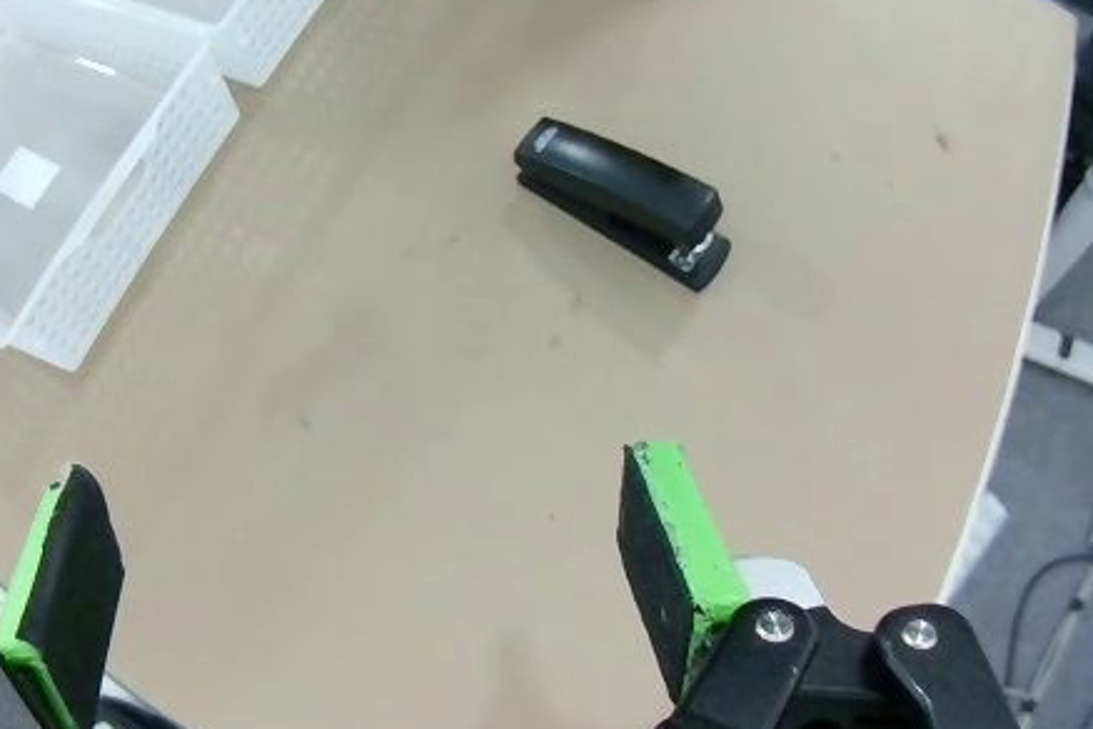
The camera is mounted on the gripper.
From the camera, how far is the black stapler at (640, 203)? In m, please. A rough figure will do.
0.42 m
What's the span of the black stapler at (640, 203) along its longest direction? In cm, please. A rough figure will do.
12 cm
